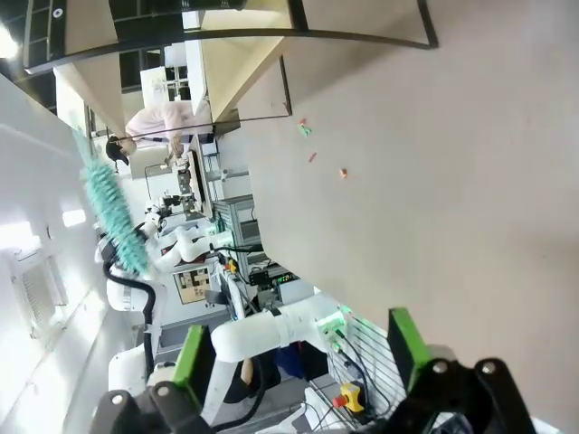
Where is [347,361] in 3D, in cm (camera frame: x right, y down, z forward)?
(18.1, 43.1, 94.4)

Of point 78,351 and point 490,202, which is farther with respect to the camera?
point 78,351

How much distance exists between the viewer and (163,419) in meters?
0.08

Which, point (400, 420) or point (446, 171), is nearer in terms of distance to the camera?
point (400, 420)

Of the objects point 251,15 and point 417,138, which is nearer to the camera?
point 251,15

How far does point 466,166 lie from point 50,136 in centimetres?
437.9

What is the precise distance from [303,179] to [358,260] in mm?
219

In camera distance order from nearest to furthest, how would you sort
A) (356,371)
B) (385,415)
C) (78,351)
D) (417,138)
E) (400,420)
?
(400,420) < (417,138) < (385,415) < (356,371) < (78,351)

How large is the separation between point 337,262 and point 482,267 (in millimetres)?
328

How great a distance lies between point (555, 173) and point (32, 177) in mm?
3705

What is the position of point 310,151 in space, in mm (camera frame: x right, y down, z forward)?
(40, -135, 606)

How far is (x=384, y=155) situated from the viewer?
412 mm

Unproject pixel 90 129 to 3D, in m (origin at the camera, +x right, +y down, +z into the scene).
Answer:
(-3.533, -1.657, 4.893)

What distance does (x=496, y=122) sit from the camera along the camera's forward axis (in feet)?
0.80

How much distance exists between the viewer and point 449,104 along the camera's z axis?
0.29 meters

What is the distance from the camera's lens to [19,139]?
2.29 m

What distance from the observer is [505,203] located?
0.26 meters

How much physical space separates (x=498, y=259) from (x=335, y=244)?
1.127 feet

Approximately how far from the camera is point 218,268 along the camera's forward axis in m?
3.15

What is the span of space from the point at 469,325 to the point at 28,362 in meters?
2.77

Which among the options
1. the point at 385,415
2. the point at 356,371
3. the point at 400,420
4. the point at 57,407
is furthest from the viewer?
the point at 57,407

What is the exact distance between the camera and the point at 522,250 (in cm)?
24.5

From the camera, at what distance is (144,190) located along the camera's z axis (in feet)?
18.14
